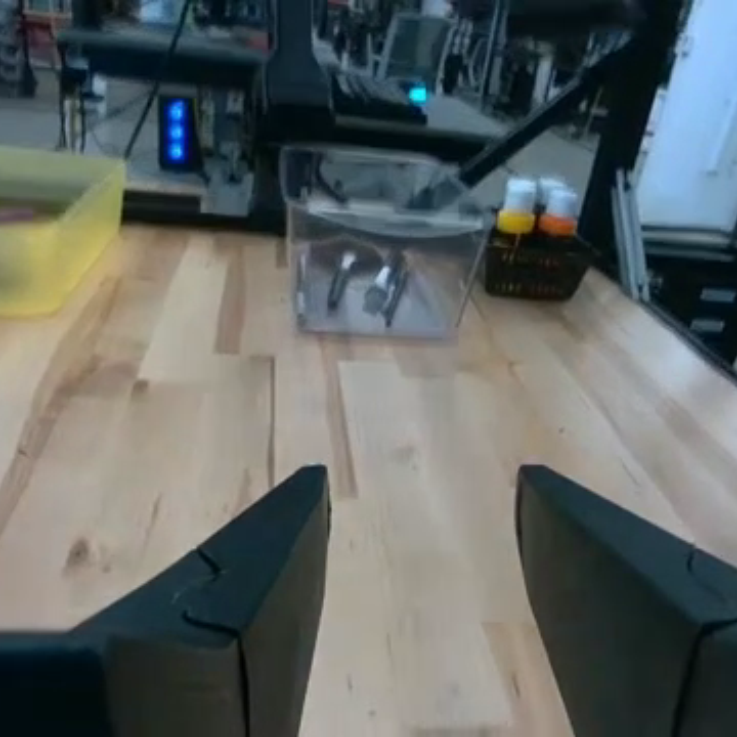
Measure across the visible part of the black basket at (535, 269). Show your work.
Real size ≈ 5.8 cm
Opposite edges: (538, 238), (538, 299)
Apparent size = 299 − 238 = 61 px
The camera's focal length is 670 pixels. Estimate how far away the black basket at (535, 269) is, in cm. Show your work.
Depth = focal length × real size / apparent size = 670 × 5.8 / 61 = 63.7 cm
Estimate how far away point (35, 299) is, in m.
0.473
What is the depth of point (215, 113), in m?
1.112
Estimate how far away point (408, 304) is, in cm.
50.5
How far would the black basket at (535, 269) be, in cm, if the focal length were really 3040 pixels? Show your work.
Depth = focal length × real size / apparent size = 3040 × 5.8 / 61 = 289.0 cm
